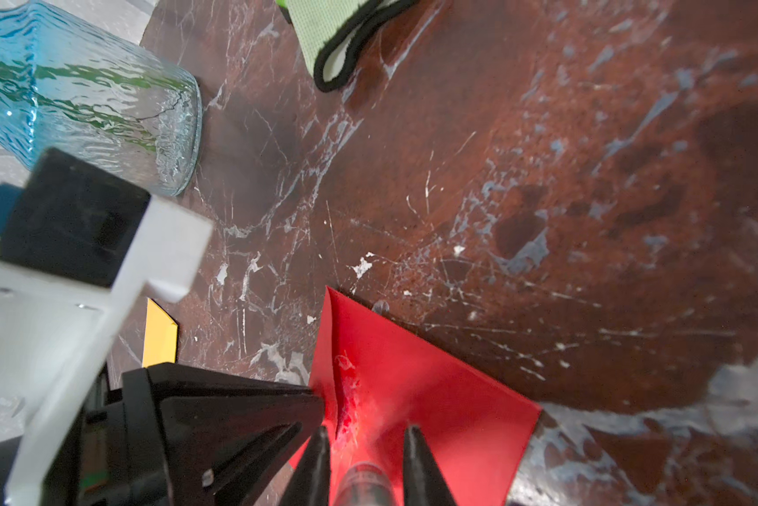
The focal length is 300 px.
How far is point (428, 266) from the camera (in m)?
0.132
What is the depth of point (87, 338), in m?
0.089
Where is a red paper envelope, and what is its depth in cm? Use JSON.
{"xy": [387, 383], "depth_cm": 14.2}
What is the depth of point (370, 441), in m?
0.146
